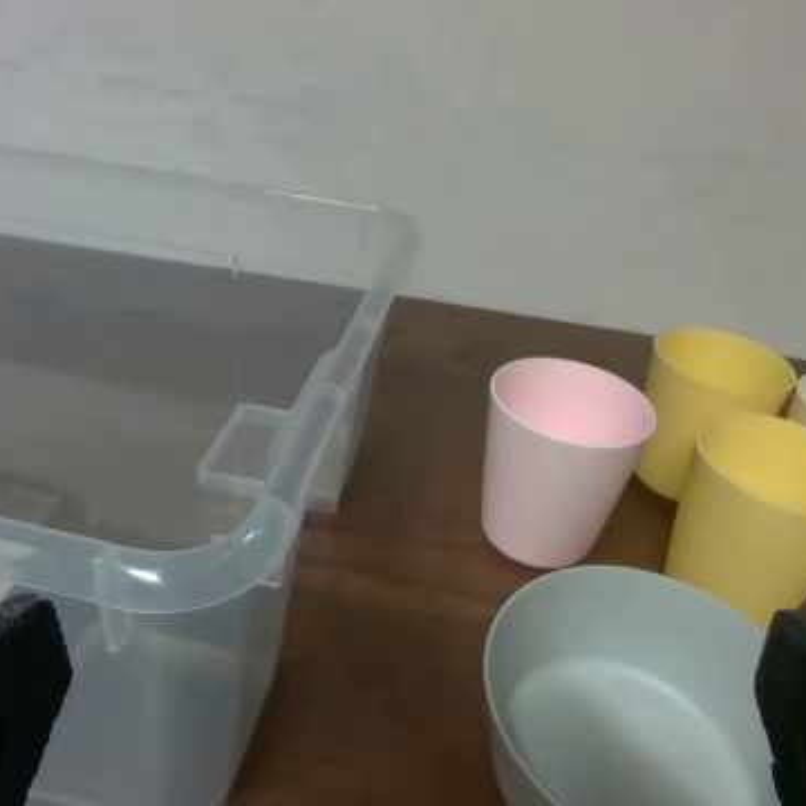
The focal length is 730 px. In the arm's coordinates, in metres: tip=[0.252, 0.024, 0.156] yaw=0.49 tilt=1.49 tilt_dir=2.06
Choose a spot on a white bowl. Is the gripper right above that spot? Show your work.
White bowl: pixel (619, 668)
Where the gripper would land: below the image
Gap right in the image ≈ 0.101 m
Gap up in the image ≈ 0.145 m
Image right, in the arm's axes = (cos(yaw), sin(yaw)) = (cos(0.49), sin(0.49)) = (0.882, 0.471)
Image up, in the arm's axes = (-sin(yaw), cos(yaw)) = (-0.471, 0.882)
Move = gap right * image right + gap up * image up = 0.101 * (0.882, 0.471) + 0.145 * (-0.471, 0.882) = (0.021, 0.175) m
New position = tip + move = (0.252, 0.024) + (0.021, 0.175) = (0.273, 0.199) m
Length of the move = sqrt(0.021^2 + 0.175^2) = 0.176 m
Lined up (within 0.02 m)? 0.176 >= 0.02, so no
